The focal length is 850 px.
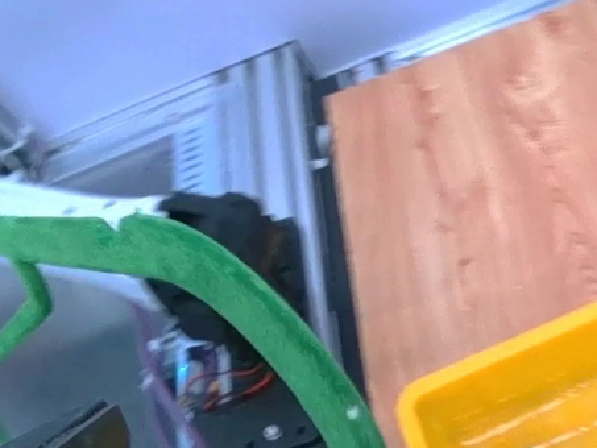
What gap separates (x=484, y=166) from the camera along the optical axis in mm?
665

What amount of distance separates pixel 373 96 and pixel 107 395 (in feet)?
1.124

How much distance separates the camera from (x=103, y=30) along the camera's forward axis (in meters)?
0.827

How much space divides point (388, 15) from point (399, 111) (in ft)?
0.438

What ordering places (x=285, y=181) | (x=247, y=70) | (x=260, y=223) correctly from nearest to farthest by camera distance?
1. (x=260, y=223)
2. (x=285, y=181)
3. (x=247, y=70)

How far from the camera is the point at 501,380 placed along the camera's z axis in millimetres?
515

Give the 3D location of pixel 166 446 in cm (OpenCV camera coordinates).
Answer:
(-10.0, 17.1, 64.8)

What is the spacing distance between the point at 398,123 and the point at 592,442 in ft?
1.075

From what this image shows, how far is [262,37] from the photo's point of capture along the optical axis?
2.749ft

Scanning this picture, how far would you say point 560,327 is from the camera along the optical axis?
496mm

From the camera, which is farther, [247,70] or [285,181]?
[247,70]

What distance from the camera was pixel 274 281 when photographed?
2.022 ft

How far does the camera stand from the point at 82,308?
0.772 m

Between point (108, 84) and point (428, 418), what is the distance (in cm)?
51.7

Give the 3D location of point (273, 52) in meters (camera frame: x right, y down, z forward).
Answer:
(-0.021, -0.164, 0.847)

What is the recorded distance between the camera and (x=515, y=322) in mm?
579

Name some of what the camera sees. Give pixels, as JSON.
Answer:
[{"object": "hanger", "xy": [186, 261]}]

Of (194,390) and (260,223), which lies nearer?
(260,223)
